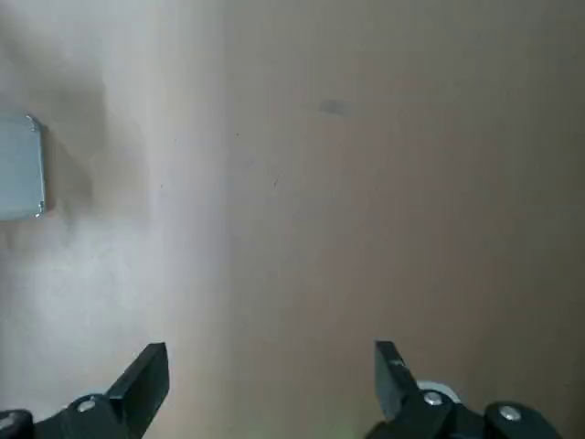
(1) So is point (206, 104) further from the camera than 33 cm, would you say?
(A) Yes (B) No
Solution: A
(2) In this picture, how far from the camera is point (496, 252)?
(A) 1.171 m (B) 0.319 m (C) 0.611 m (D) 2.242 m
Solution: C
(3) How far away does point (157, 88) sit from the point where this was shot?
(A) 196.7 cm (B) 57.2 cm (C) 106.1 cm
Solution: B
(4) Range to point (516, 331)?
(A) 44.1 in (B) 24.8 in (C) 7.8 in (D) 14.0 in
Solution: B
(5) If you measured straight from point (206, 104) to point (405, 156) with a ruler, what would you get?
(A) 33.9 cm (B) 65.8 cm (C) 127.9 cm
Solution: A
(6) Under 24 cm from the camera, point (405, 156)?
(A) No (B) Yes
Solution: A
